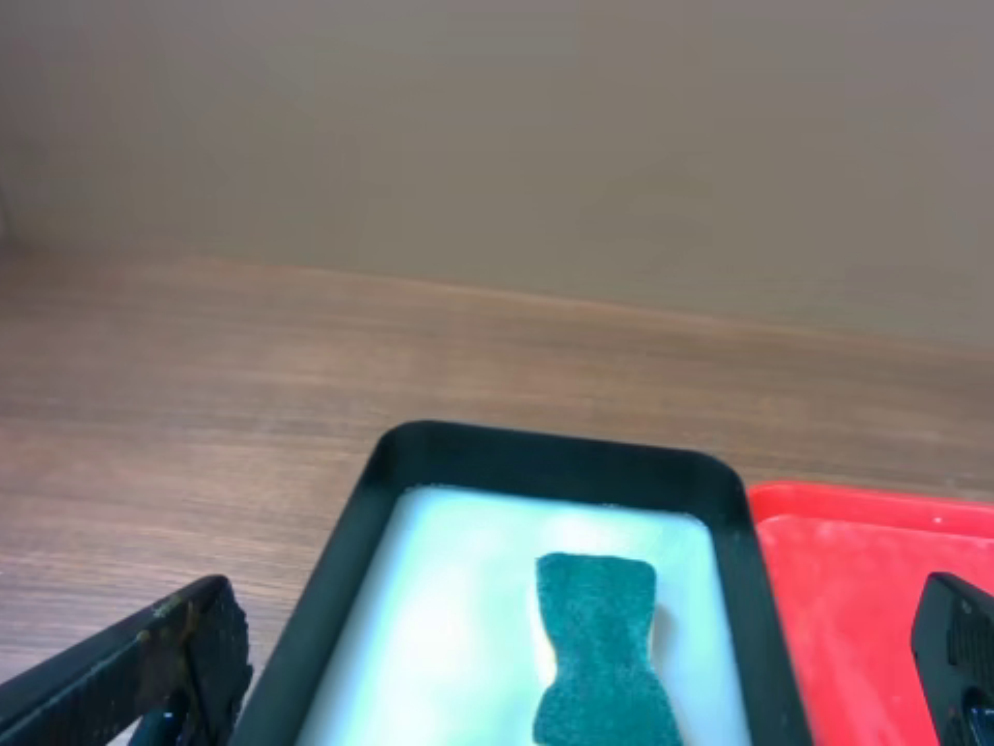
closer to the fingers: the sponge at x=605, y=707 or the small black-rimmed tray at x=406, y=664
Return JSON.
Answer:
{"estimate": "sponge"}
